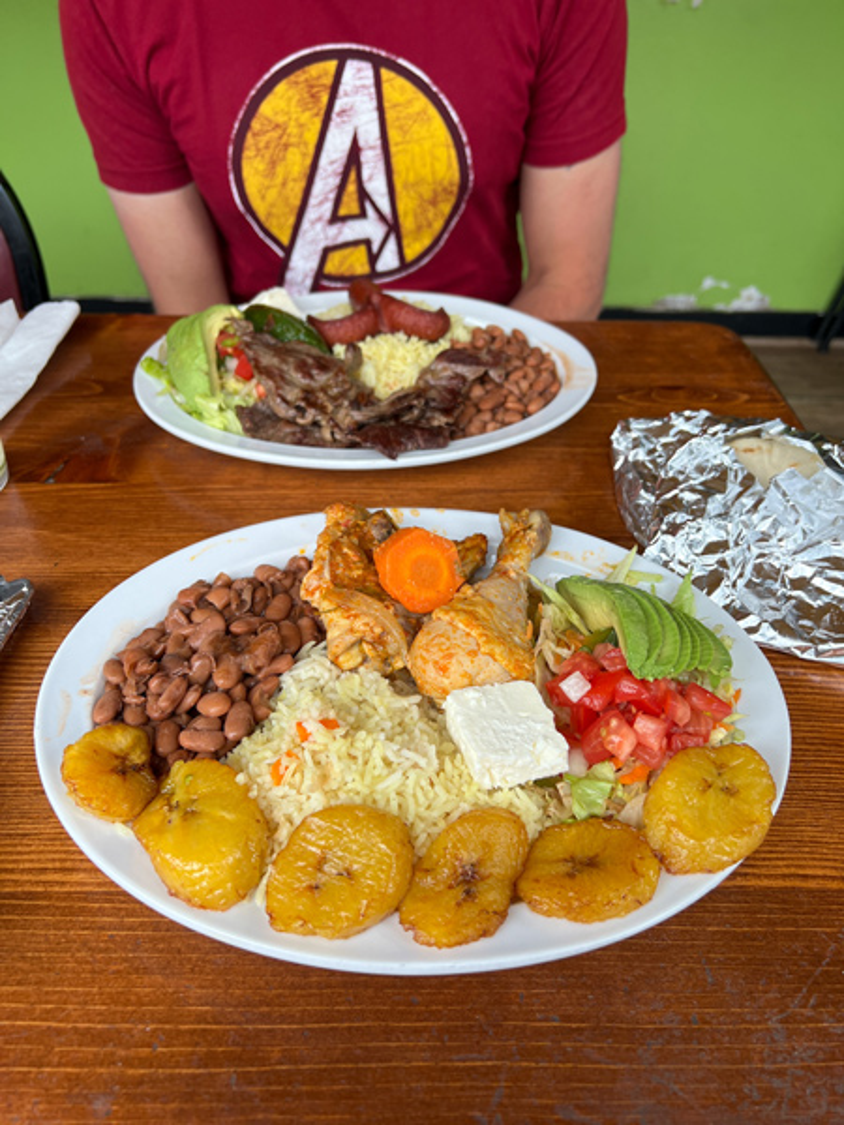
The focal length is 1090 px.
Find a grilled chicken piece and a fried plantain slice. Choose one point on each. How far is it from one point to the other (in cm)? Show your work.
Grilled chicken piece: at (484, 619), depth ≈ 49.9 cm
Fried plantain slice: at (205, 835), depth ≈ 41.0 cm
Offset in the image plane ≈ 13.4 cm
Depth offset = 49.9 - 41.0 = 8.9 cm
Total distance = √(offset in the image plane² + depth offset²) = √(13.4² + 8.9²) = 16.1 cm
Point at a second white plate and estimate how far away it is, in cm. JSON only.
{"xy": [456, 450], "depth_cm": 63.9}
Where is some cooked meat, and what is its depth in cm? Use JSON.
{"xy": [349, 404], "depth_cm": 68.6}
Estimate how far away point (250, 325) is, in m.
0.729
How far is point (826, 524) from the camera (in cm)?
54.3
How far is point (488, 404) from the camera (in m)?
0.683
